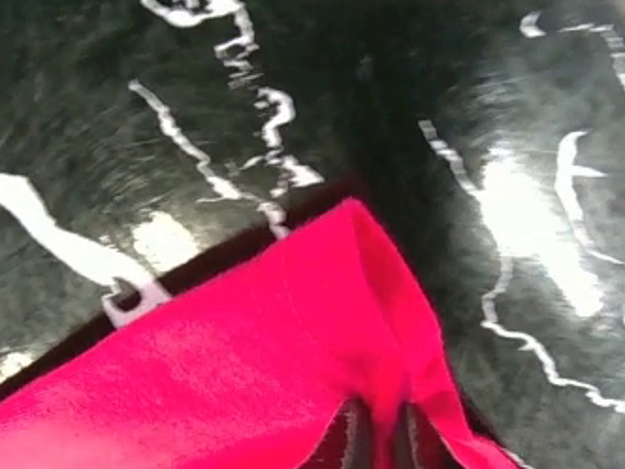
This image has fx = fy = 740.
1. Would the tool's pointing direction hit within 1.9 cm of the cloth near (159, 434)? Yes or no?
No
